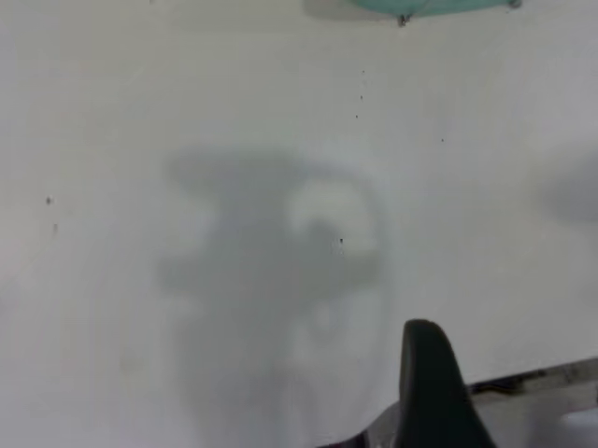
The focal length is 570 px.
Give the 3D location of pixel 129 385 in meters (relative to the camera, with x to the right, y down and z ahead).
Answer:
(-0.135, 0.119, 0.442)

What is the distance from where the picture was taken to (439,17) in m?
0.430

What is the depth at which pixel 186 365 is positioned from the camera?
0.443 m

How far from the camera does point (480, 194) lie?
444mm

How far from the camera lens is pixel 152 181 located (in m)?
0.430

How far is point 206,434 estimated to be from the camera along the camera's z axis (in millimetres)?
449

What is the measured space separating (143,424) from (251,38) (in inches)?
12.00

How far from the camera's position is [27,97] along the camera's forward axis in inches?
16.50

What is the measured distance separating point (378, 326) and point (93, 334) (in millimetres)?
218

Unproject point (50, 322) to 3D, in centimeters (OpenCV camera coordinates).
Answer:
(-19.2, 6.9, 43.5)

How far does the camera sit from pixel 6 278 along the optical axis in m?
0.430

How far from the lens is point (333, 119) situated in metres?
0.433

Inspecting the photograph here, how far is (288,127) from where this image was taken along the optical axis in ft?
1.416

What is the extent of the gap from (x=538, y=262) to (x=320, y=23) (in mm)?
249

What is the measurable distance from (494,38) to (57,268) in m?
0.370

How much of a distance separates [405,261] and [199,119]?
7.54 inches

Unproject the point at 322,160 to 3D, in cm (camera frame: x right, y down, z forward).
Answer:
(1.3, -5.4, 43.5)

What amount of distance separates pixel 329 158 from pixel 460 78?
115 mm
